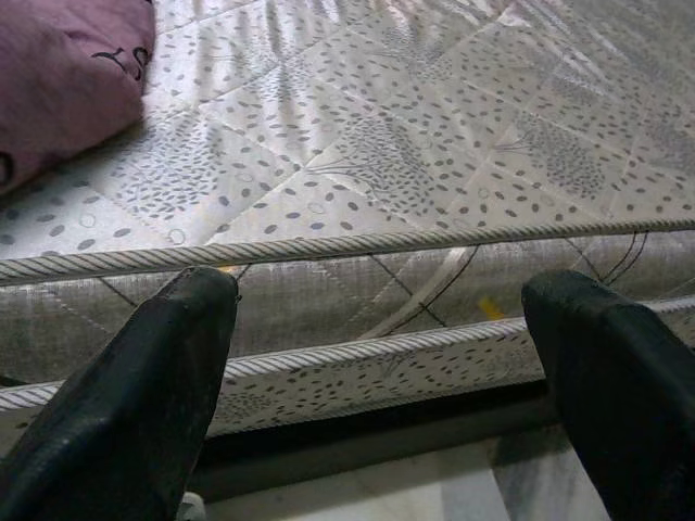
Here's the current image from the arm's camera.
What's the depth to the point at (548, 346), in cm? roughly 9.3cm
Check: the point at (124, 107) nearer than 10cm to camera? no
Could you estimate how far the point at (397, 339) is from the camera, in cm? roughly 30.1cm
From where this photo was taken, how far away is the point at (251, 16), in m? roughly 0.430m
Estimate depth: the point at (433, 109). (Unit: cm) roughly 38.2cm
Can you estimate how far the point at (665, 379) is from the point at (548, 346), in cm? roughly 3.2cm
